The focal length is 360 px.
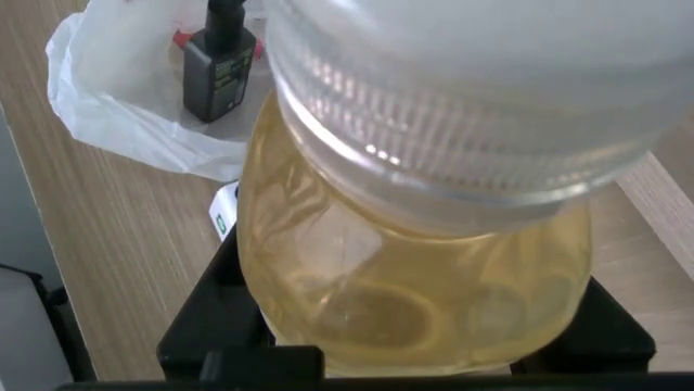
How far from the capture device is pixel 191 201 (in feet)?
1.155

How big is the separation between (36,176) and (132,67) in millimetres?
135

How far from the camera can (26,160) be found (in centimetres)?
30.6

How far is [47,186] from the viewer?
0.999ft

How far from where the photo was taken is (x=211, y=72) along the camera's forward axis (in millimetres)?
330

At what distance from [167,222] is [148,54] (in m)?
0.178

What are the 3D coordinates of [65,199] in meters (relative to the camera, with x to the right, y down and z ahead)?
(-0.246, 0.005, 0.306)

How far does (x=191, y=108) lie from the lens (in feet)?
1.262

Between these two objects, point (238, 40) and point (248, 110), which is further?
point (248, 110)

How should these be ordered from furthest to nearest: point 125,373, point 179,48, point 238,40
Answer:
point 179,48
point 238,40
point 125,373

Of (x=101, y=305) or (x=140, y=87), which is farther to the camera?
(x=140, y=87)

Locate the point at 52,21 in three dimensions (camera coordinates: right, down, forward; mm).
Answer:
(-312, -182, 371)

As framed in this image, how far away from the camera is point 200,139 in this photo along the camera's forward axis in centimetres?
30.2

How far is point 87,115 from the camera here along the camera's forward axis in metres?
0.297

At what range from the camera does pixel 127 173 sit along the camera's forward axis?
33.8cm

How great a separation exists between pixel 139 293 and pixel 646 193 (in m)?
0.382

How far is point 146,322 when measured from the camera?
0.293m

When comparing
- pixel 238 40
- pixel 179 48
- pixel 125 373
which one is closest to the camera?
pixel 125 373

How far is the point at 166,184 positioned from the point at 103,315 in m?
0.128

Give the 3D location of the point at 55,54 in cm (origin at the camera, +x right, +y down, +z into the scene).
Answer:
(-26.5, -12.6, 31.8)

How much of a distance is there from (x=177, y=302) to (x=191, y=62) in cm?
22.0

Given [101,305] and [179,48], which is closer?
[101,305]

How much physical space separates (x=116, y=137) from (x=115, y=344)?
17.4 cm
